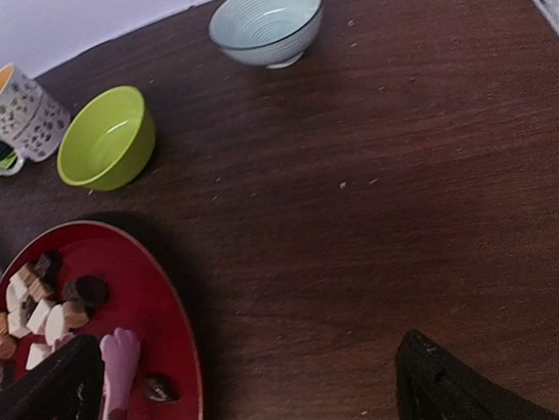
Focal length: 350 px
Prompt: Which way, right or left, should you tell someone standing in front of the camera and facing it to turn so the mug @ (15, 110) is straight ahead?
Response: right

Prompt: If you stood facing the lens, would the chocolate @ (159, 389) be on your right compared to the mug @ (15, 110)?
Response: no

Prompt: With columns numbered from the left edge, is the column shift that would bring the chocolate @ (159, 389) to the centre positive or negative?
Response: positive

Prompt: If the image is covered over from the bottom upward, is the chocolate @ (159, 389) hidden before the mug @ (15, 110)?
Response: yes

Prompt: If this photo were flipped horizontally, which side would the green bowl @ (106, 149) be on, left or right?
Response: right

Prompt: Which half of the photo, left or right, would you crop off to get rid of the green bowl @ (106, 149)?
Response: left

